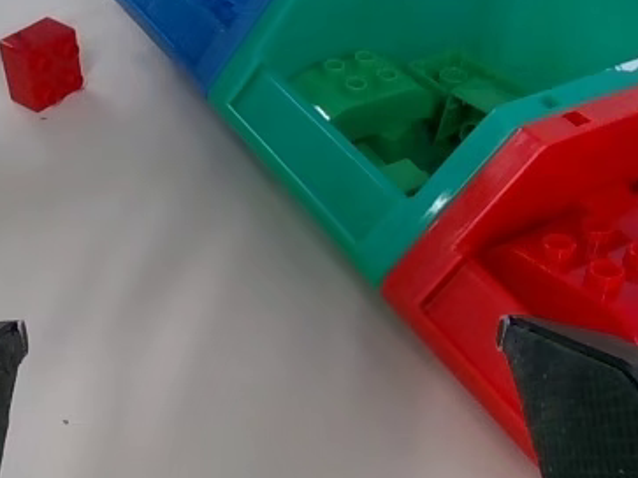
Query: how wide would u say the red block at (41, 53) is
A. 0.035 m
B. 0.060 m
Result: A.
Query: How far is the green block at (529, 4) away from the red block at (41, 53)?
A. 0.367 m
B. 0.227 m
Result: B.
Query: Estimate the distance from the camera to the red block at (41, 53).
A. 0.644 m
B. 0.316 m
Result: B.
